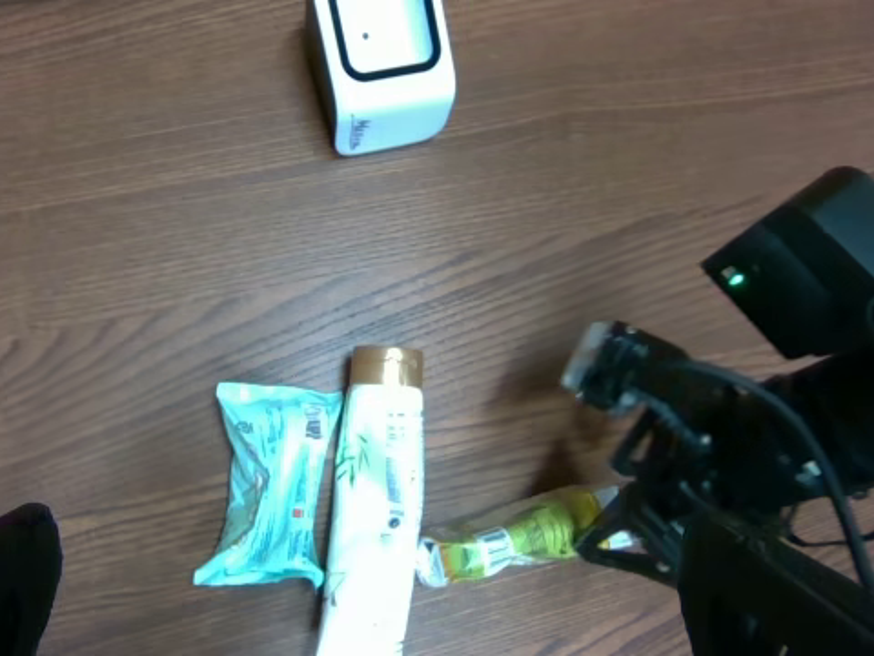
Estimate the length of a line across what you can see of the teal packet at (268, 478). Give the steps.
Actual size ≈ 12.0 cm
Opposite edges: (258, 581), (278, 387)
Size in the image = √((278 − 258)² + (581 − 387)²) = 195 px
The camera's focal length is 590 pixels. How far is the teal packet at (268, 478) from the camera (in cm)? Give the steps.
Distance from the camera = focal length × actual size ÷ size in the image = 590 × 12.0 ÷ 195 = 36.3 cm
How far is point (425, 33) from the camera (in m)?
0.404
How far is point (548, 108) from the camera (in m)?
0.492
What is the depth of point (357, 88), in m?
0.398
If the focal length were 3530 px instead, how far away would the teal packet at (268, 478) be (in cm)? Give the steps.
Distance from the camera = focal length × actual size ÷ size in the image = 3530 × 12.0 ÷ 195 = 217.2 cm
